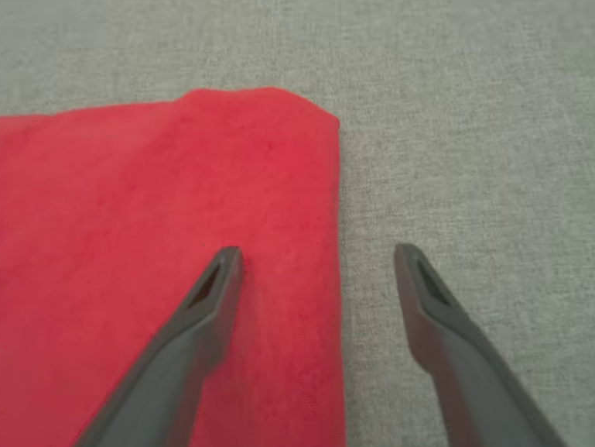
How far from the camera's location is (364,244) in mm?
133

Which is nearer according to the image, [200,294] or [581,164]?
[200,294]

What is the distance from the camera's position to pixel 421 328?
83 millimetres

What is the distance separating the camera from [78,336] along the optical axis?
0.102 m

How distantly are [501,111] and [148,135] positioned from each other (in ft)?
0.441

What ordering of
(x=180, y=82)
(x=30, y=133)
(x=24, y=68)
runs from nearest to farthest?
(x=30, y=133) < (x=180, y=82) < (x=24, y=68)

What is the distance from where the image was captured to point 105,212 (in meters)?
0.115

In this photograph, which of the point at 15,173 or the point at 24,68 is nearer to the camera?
the point at 15,173

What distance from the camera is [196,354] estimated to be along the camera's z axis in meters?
0.075

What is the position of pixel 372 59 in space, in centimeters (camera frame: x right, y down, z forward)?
(3.4, -7.4, 17.1)

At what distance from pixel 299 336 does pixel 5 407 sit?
0.080m

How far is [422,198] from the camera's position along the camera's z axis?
5.43 inches

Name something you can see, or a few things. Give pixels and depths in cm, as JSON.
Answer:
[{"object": "red cloth", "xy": [80, 259], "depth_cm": 11.0}]

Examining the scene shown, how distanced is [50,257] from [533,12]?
0.224m

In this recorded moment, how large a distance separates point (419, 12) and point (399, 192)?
10.3cm

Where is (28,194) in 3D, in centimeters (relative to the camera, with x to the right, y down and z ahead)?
(-8.4, -0.9, 11.9)

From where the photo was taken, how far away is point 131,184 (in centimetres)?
11.8

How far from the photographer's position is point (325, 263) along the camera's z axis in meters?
0.110
